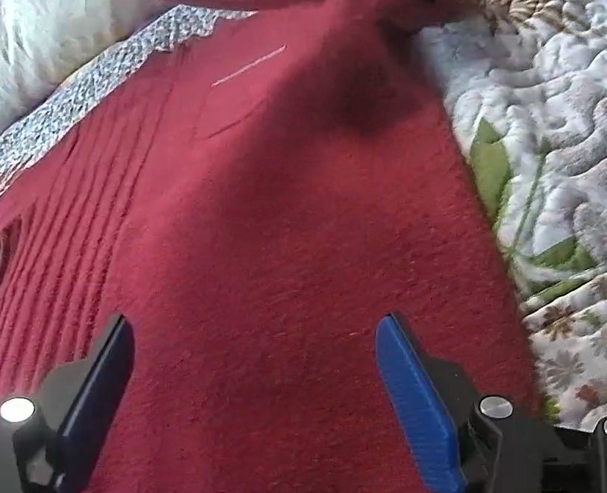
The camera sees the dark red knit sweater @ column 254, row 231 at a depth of 24.2 cm.
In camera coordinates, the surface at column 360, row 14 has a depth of 28.4 cm.
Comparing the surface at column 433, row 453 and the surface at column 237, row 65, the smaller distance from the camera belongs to the surface at column 433, row 453.
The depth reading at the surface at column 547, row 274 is 15.6 cm.
